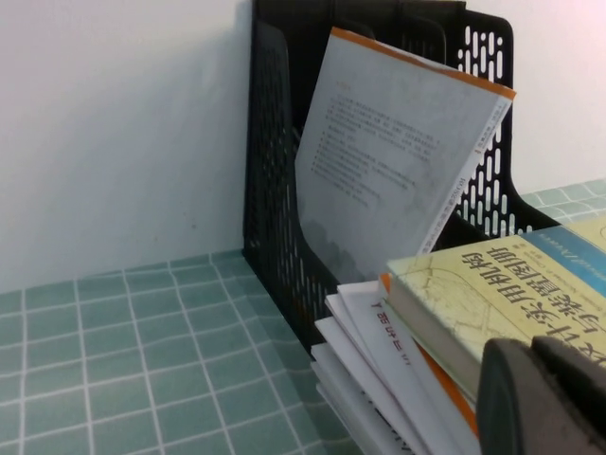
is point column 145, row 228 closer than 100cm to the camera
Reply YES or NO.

YES.

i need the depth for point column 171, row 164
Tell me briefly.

Point column 171, row 164 sits about 60.5cm away.

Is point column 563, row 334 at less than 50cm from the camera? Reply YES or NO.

YES.

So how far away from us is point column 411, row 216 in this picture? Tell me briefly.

48.3cm.

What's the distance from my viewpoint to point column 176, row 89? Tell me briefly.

It's 56.7cm away.

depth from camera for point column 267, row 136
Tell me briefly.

I'd estimate 56.9cm.

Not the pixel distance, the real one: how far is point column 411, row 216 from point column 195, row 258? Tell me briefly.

29.0cm

